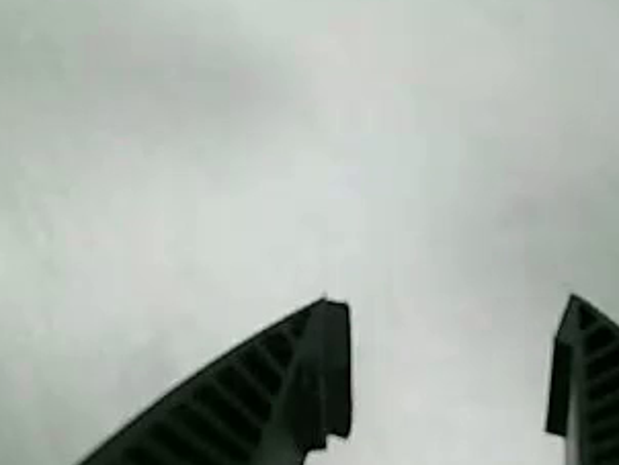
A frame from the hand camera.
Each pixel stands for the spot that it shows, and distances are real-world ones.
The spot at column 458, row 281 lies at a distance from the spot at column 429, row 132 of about 33 mm.
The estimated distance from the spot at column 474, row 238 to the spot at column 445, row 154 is 19 mm.
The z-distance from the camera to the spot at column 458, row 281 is 191 mm.
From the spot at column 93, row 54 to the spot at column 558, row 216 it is 96 mm.
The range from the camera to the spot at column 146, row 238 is 193 mm.
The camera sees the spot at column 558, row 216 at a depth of 183 mm.
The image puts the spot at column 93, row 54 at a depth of 179 mm.
